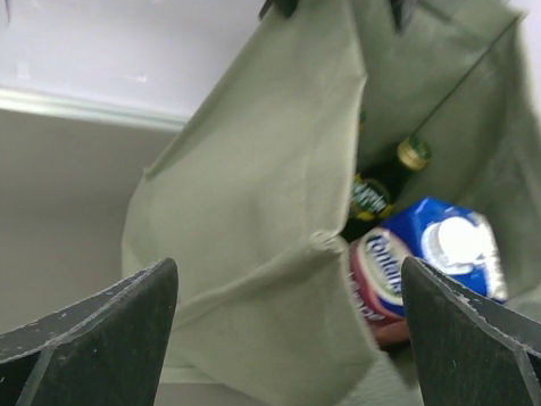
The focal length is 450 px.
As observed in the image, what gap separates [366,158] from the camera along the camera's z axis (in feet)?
1.41

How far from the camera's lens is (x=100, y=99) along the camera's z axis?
535 mm

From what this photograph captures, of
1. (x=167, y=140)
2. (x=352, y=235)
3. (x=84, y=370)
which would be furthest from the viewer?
(x=167, y=140)

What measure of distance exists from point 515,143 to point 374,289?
0.430 feet

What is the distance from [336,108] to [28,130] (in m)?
0.36

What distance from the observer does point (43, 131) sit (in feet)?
1.49

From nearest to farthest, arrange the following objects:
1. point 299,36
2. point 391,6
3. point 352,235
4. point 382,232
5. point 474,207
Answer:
point 391,6
point 299,36
point 382,232
point 474,207
point 352,235

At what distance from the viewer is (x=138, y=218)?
0.38 meters

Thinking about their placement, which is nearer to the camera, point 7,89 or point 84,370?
point 84,370

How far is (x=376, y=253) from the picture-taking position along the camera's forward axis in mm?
288

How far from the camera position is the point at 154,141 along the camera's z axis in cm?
50.0

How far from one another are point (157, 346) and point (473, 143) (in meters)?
0.30

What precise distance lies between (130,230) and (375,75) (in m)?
0.25

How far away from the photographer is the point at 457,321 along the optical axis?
0.10 metres

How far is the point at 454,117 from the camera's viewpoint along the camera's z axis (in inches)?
14.20

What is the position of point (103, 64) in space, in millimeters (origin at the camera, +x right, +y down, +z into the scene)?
(-186, -155, 511)

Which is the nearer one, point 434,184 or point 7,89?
point 434,184

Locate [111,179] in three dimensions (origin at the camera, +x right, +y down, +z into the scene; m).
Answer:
(-0.158, -0.024, 0.455)

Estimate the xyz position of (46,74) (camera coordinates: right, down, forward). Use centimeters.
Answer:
(-24.8, -14.2, 50.9)

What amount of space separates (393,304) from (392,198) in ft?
0.51

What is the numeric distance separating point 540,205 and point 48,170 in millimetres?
412

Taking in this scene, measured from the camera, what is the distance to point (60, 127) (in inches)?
18.20
